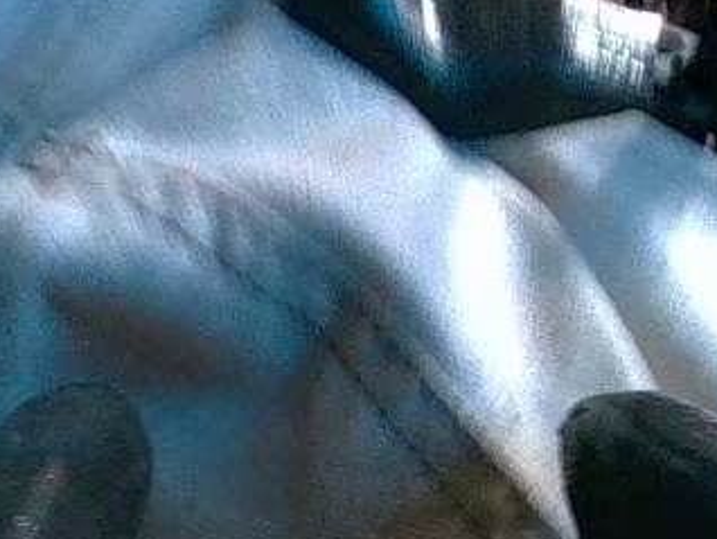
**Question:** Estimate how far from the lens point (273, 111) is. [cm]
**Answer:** Point (273, 111) sits about 13.7 cm away.

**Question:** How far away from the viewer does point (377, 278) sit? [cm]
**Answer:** Depth: 11.4 cm.

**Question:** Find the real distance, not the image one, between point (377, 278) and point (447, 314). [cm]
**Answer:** Around 1.0 cm.

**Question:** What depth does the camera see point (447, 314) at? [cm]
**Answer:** 11.4 cm from the camera.

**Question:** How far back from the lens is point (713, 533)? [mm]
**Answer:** It's 76 mm away.

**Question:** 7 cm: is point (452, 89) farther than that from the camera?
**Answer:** yep

